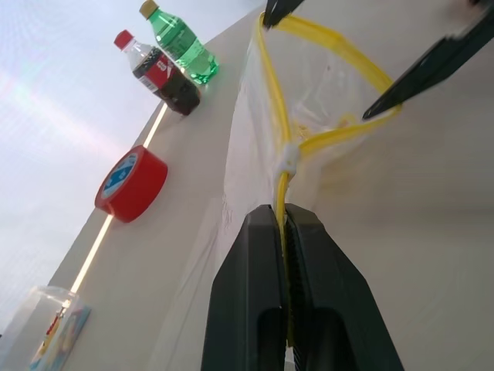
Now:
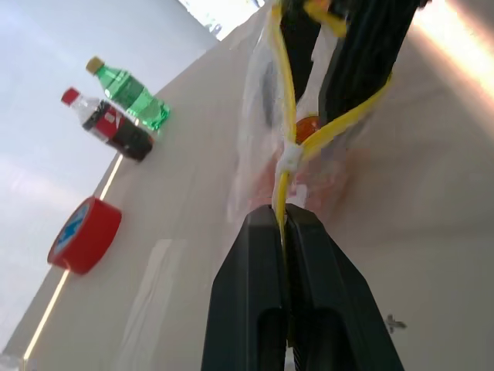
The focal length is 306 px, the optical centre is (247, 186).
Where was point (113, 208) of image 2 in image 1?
[160, 161]
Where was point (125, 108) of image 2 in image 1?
[175, 58]
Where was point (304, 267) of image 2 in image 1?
on the gripper
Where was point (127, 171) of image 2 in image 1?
[173, 124]
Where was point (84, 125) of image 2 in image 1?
[135, 72]
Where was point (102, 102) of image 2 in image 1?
[153, 49]
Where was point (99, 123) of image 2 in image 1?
[150, 71]
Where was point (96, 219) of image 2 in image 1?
[143, 170]
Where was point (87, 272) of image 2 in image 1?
[131, 221]
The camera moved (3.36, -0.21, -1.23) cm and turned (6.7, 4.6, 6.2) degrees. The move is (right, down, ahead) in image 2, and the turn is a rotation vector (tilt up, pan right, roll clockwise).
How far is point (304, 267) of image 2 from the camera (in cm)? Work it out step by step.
Same point in image 1: it moves with the camera, so can't triangulate
Depth by eye ≈ 6.5 cm
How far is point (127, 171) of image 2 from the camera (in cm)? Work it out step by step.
Same point in image 1: (173, 124)
Lens distortion: small
With the camera's turn undone = (173, 124) rotated by (-6.7, -4.6, -6.2) degrees = (143, 169)
Parallax in x = 143 - 127 = 16 px
Pixels from centre = 143 - 247 = -104 px
Depth = (focal length · move right - pixels from centre · move ahead) / parallax = (306 · 3.36 - (-104) · (-1.23)) / 16 = (1028.16 - 127.92) / 16 = 900.24 / 16 = 56.3 cm
